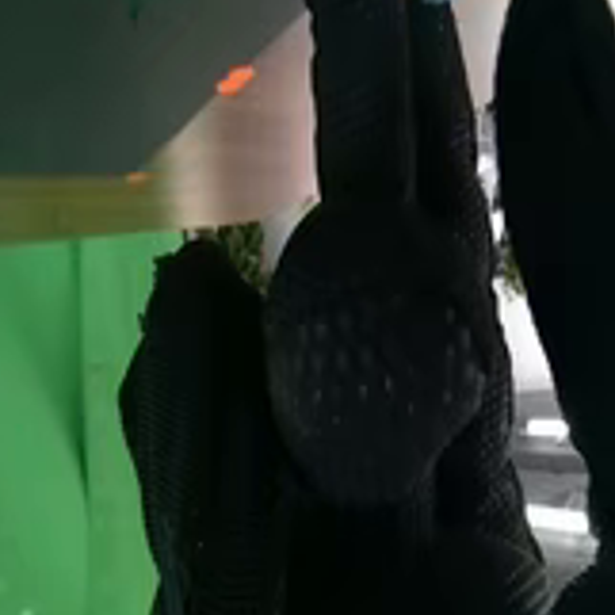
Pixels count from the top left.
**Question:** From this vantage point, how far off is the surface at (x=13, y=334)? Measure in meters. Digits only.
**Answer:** 1.091

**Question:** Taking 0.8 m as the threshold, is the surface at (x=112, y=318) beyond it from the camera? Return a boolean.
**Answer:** True

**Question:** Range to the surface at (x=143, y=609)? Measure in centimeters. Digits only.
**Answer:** 126.9

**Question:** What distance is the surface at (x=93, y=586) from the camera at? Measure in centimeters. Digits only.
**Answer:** 119.2

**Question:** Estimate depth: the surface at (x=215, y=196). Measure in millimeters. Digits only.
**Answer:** 397

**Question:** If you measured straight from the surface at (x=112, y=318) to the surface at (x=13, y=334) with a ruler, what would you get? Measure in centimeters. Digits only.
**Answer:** 23.9

